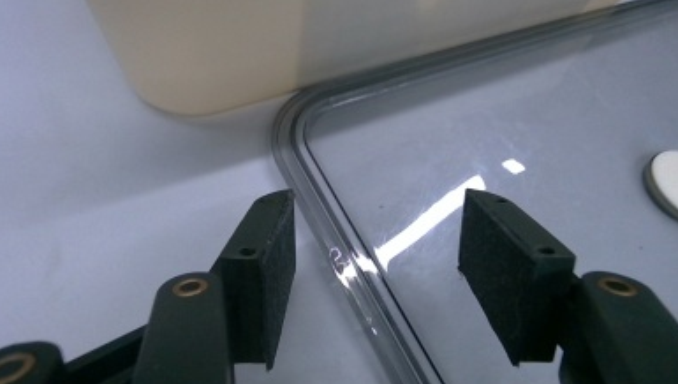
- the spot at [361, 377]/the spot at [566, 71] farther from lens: spot at [566, 71]
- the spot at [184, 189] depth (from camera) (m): 0.124
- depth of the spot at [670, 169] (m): 0.155
